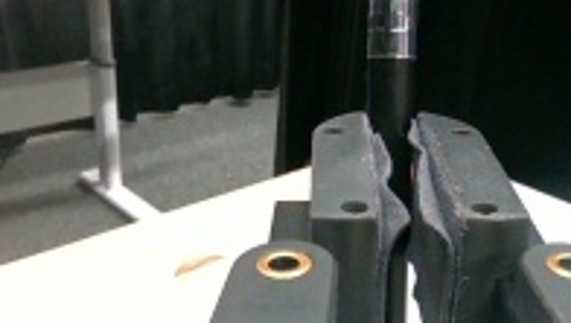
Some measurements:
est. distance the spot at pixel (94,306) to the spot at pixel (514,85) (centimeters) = 99.6
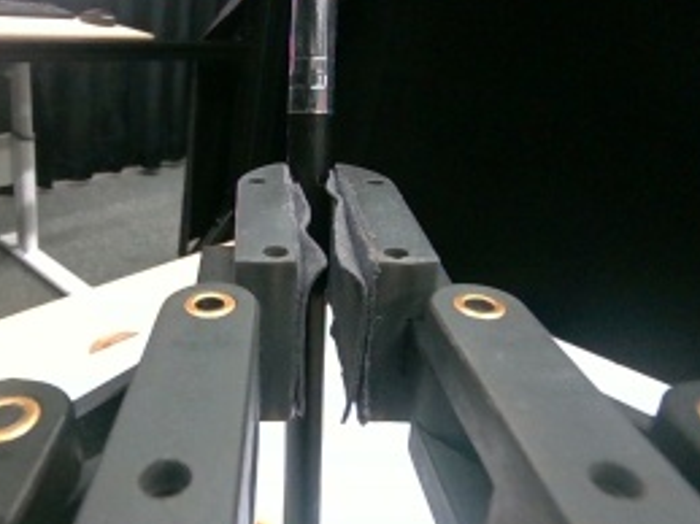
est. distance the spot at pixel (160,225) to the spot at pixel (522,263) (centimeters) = 145.0
